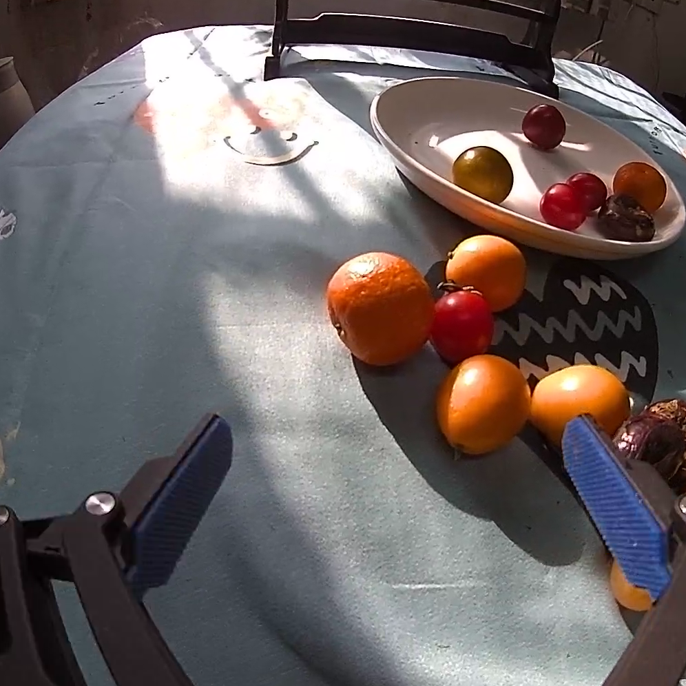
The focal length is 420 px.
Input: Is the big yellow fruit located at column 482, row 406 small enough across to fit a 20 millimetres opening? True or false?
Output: False
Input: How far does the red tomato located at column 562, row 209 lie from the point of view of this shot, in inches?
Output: 9.7
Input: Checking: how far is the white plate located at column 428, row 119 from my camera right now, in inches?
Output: 13.5
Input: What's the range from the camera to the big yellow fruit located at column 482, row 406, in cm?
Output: 14.5
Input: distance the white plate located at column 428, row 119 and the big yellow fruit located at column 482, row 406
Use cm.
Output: 27.6
